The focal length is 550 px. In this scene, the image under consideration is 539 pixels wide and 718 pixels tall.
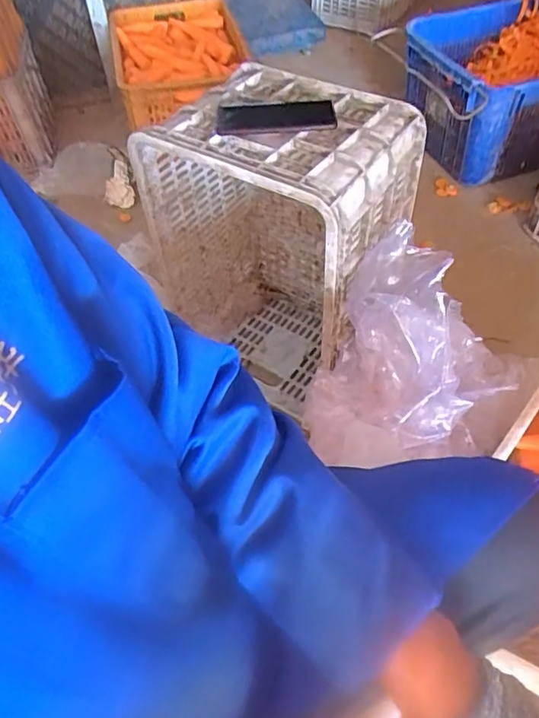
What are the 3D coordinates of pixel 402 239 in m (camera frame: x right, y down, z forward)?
(0.206, -0.185, 0.858)

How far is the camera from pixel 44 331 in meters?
0.242

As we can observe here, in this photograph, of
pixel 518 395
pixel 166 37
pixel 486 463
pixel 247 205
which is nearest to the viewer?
pixel 486 463

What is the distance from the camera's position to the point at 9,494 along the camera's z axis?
0.701 feet

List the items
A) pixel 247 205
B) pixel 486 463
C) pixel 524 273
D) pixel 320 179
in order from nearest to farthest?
pixel 486 463
pixel 320 179
pixel 247 205
pixel 524 273

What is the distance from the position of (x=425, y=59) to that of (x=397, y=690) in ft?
4.848

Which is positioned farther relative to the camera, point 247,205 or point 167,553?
point 247,205

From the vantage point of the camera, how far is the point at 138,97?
1463mm

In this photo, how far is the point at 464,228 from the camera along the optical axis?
4.540 feet

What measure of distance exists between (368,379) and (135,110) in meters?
1.027

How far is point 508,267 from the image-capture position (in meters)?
1.279

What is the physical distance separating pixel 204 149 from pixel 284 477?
533 millimetres

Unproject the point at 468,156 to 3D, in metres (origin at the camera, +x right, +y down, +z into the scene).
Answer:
(0.502, -0.511, 1.395)

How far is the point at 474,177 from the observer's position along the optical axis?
1.456m

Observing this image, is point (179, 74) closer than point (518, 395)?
No

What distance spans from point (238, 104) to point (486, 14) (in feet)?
3.505

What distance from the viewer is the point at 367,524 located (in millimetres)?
350

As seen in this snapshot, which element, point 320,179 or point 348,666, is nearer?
point 348,666

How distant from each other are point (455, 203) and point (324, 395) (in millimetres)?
854

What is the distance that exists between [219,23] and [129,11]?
31.9cm

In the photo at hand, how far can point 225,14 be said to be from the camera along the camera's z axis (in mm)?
1757

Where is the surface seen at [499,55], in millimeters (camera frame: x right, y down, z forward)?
(636, -841, 1535)

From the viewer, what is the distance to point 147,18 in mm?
1782
